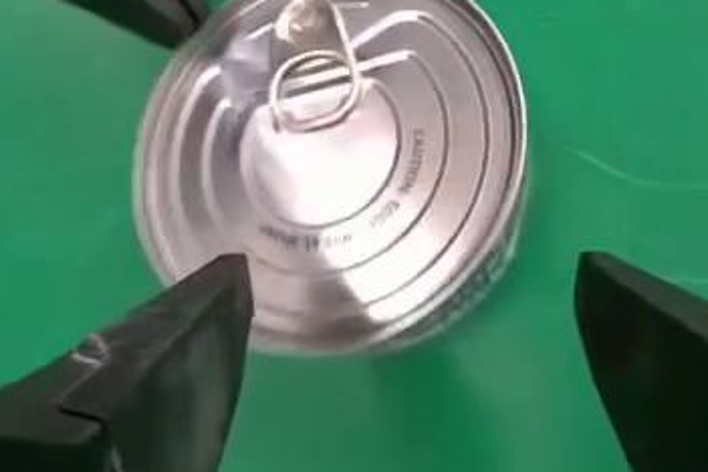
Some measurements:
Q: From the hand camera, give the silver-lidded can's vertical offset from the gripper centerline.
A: Up by 1.4 cm.
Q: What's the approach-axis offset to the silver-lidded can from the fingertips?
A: 3.1 cm.
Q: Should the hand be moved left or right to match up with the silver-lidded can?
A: Left.
